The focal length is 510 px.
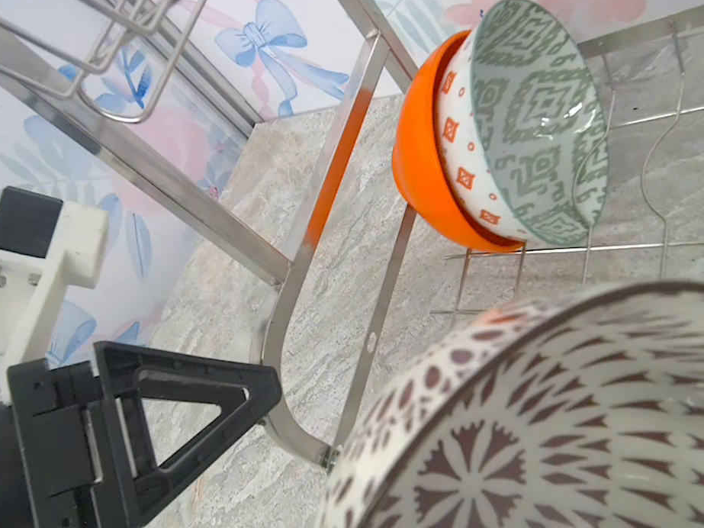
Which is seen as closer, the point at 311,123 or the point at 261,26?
the point at 261,26

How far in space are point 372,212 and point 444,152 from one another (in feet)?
0.76

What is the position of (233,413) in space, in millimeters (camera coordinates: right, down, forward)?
(-51, 60, 211)

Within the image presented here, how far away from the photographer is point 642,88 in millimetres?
373

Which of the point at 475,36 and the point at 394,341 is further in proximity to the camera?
the point at 394,341

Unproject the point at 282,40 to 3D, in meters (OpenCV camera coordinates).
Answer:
(-0.081, -0.231, 0.582)

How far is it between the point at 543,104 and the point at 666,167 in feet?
0.29

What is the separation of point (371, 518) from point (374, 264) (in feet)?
1.21

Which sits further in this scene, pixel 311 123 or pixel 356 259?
pixel 311 123

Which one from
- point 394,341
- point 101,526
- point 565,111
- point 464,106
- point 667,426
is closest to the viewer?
point 667,426

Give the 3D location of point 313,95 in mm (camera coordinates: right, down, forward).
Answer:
(-52, -191, 642)

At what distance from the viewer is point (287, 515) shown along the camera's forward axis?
0.37 metres

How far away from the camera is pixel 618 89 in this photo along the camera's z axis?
1.261 ft

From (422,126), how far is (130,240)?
504 millimetres

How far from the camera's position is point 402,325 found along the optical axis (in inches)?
15.46

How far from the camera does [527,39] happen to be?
296 millimetres

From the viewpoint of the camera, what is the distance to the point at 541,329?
0.08m

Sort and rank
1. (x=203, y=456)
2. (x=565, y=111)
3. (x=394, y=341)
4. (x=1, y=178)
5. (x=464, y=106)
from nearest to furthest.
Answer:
1. (x=203, y=456)
2. (x=464, y=106)
3. (x=565, y=111)
4. (x=394, y=341)
5. (x=1, y=178)

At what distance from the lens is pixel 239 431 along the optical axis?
8.28 inches

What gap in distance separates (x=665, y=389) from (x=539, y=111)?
23.0cm

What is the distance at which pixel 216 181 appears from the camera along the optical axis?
72.8 centimetres

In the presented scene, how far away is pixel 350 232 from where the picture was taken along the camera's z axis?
483 millimetres

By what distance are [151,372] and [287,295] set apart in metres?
0.08
